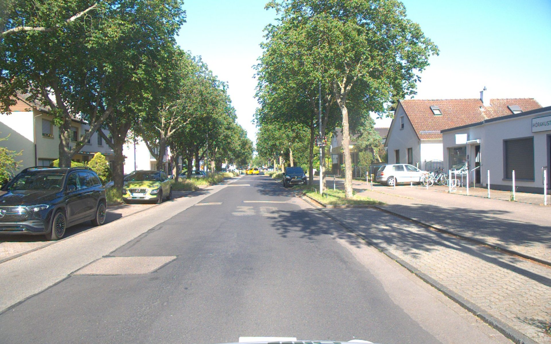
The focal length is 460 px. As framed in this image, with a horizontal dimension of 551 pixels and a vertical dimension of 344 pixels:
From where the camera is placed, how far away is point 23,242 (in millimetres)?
10759

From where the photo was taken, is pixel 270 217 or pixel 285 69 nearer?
pixel 270 217

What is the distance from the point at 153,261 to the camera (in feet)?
25.2

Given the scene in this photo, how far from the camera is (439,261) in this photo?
7.74 metres

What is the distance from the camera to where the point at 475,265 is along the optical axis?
23.9ft

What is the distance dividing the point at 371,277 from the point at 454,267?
4.66 feet

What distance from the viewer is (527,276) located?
253 inches

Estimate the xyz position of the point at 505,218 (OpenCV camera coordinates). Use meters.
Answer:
(6.00, 1.26, 12.33)

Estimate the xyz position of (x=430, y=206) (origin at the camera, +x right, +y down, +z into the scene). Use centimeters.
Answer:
(531, 125, 1636)

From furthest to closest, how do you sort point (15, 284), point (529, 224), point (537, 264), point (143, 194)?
point (143, 194)
point (529, 224)
point (537, 264)
point (15, 284)

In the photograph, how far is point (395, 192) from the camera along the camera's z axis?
81.8 feet

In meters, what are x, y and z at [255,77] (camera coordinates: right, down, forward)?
(-1.50, -5.40, 28.70)

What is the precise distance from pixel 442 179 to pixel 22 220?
24731 millimetres

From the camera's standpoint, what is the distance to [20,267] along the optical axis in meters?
7.83

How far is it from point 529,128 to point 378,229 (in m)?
13.1

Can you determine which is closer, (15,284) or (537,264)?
(15,284)

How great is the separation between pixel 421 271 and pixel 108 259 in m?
5.30

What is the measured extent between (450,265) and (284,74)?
12.0 meters

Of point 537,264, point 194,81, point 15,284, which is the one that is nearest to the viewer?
point 15,284

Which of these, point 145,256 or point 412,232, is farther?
point 412,232

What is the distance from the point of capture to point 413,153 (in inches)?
1427

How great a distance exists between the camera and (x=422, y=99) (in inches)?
1529

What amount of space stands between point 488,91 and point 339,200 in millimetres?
25337
